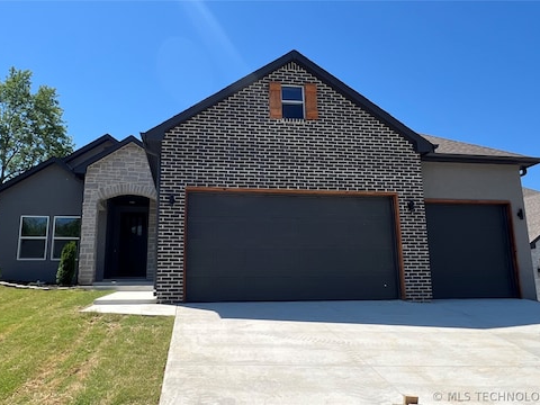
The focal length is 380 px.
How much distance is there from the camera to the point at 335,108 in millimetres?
10238

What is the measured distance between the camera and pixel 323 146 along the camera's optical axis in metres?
9.92

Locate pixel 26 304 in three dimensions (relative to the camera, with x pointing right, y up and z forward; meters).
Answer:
(-5.60, -2.34, 8.62)

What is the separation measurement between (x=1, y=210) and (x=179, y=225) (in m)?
9.04

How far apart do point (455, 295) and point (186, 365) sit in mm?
8356

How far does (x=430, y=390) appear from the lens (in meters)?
4.14

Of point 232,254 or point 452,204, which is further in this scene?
point 452,204

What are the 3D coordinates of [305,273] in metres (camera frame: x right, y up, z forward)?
(0.85, -1.73, 9.35)

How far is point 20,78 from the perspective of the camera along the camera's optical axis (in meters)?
31.0

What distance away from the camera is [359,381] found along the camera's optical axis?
4.32 m

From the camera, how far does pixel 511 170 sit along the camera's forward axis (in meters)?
11.4

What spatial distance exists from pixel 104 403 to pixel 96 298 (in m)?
5.77

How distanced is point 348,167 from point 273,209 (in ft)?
7.37

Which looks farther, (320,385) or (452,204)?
(452,204)

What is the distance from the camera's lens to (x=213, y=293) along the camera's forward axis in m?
8.89

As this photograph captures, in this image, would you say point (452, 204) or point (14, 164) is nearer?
point (452, 204)

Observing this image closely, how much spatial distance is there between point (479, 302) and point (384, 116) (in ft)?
17.4

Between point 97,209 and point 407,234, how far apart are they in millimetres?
10073

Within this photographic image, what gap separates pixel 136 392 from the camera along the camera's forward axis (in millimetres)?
3911

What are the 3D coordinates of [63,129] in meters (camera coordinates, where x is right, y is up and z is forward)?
(-17.78, 6.25, 32.43)

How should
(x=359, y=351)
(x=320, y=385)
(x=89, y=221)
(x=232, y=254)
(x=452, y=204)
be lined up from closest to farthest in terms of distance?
(x=320, y=385), (x=359, y=351), (x=232, y=254), (x=452, y=204), (x=89, y=221)

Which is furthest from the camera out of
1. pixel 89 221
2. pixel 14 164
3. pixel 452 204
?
pixel 14 164

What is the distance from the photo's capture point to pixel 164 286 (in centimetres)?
858
